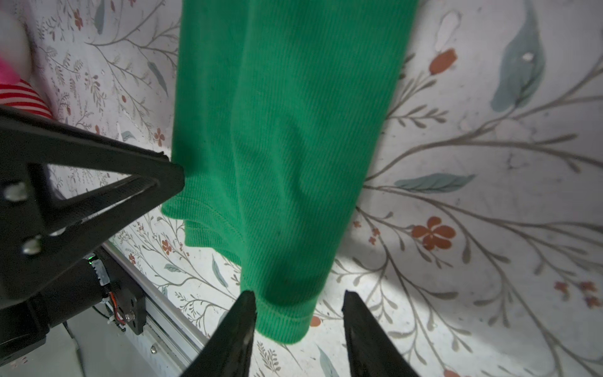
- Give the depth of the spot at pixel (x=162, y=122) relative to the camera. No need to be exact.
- 18 cm
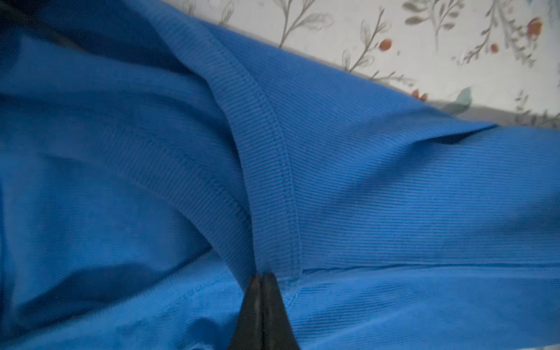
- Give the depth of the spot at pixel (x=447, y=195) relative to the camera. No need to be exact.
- 11 cm
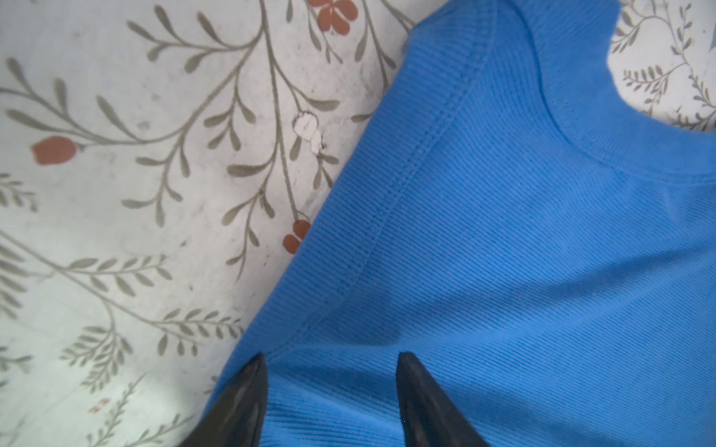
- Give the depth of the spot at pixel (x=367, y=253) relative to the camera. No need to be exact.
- 10 cm
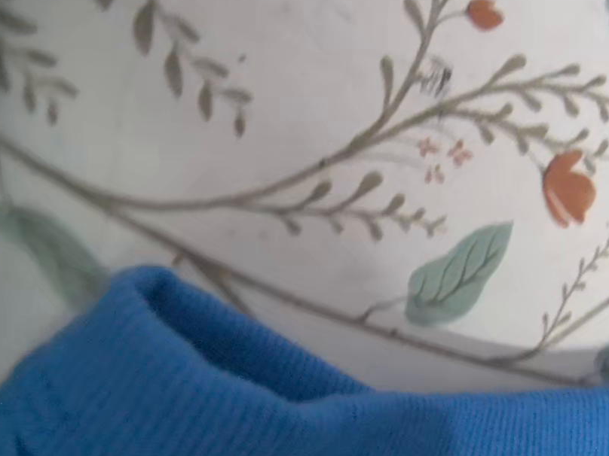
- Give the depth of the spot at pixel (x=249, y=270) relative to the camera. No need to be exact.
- 10 cm
